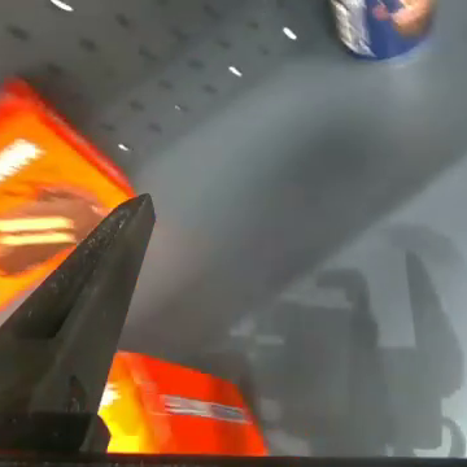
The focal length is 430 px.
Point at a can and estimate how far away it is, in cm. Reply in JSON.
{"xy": [380, 25], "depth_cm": 26.7}
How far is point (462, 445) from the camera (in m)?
0.190
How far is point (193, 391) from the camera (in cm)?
16.4
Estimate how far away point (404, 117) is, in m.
0.279
